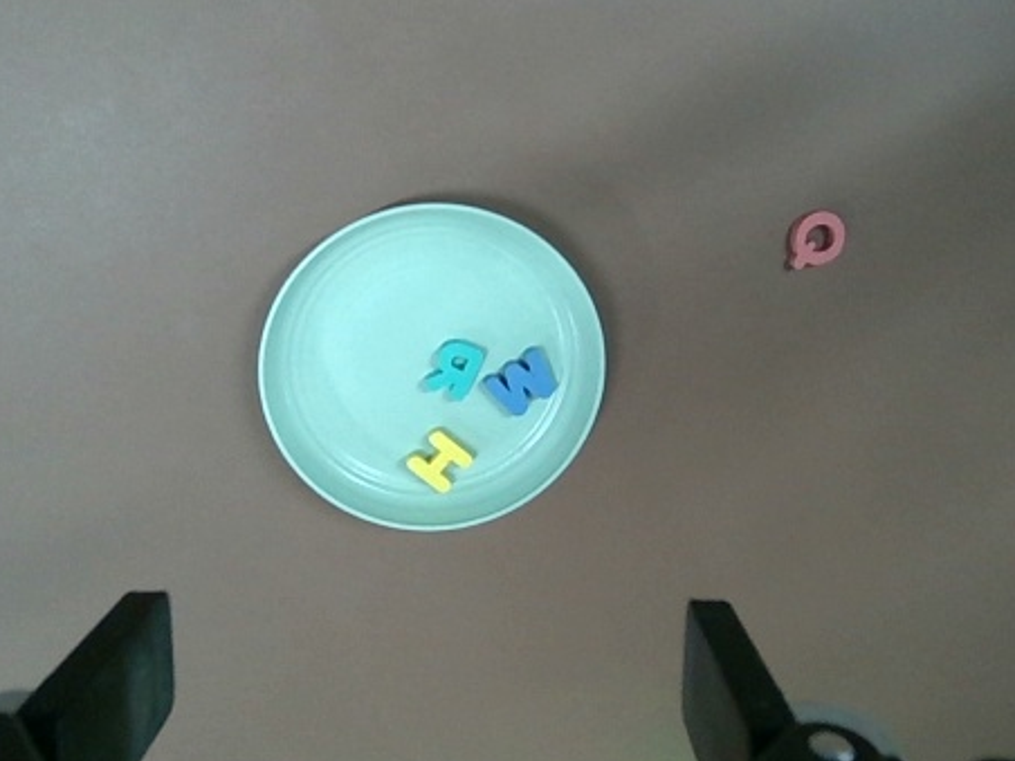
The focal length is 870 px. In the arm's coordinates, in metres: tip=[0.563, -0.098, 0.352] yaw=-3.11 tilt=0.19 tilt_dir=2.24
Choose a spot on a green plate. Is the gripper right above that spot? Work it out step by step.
Green plate: at (416, 277)
Where the gripper would land: (398, 280)
Gap right in the image ≈ 0.010 m
Gap up in the image ≈ 0.002 m
Image right, in the arm's axes = (cos(yaw), sin(yaw)) = (cos(-3.11), sin(-3.11)) = (-1.000, -0.032)
Image up, in the arm's axes = (-sin(yaw), cos(yaw)) = (0.032, -1.000)
Move = gap right · image right + gap up · image up = 0.010 · (-1.000, -0.032) + 0.002 · (0.032, -1.000) = (-0.010, -0.002) m
Goal = tip + move = (0.563, -0.098) + (-0.010, -0.002) = (0.553, -0.100) m
Distance to move = √((-0.010)² + (-0.002)²) = 0.010 m
Lined up (within 0.02 m)? 0.010 < 0.02, so yes
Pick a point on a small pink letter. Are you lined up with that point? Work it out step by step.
Small pink letter: at (816, 239)
Where the gripper would land: (398, 280)
Gap right in the image ≈ 0.256 m
Gap up in the image ≈ 0.015 m
Image right, in the arm's axes = (cos(yaw), sin(yaw)) = (cos(-3.11), sin(-3.11)) = (-1.000, -0.032)
Image up, in the arm's axes = (-sin(yaw), cos(yaw)) = (0.032, -1.000)
Move = gap right · image right + gap up · image up = 0.256 · (-1.000, -0.032) + 0.015 · (0.032, -1.000) = (-0.256, -0.023) m
Goal = tip + move = (0.563, -0.098) + (-0.256, -0.023) = (0.307, -0.121) m
Distance to move = √((-0.256)² + (-0.023)²) = 0.257 m
Lined up (within 0.02 m)? 0.257 ≥ 0.02, so no
